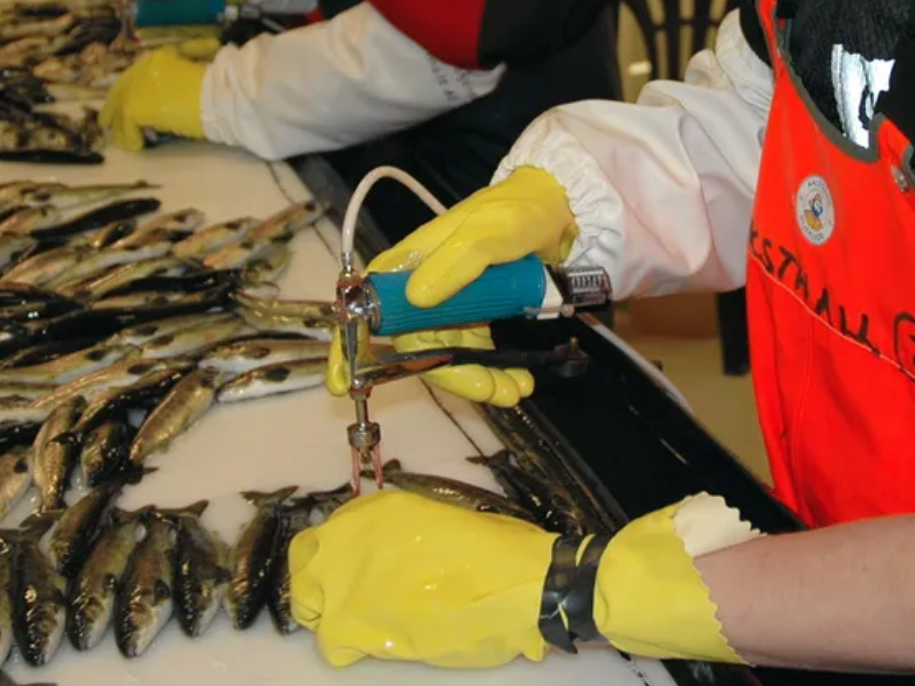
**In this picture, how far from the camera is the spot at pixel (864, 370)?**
The spot at pixel (864, 370) lies at roughly 1.18 m from the camera.

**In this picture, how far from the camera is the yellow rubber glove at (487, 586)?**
The yellow rubber glove at (487, 586) lies at roughly 1.16 m from the camera.

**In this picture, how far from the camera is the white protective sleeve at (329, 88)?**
The white protective sleeve at (329, 88) lies at roughly 1.87 m from the camera.

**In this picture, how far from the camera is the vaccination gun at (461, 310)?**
The vaccination gun at (461, 310) lies at roughly 1.29 m from the camera.

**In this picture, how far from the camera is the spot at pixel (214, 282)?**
The spot at pixel (214, 282) lies at roughly 1.65 m from the camera.

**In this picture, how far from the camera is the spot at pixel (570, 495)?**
The spot at pixel (570, 495) lies at roughly 1.29 m from the camera.

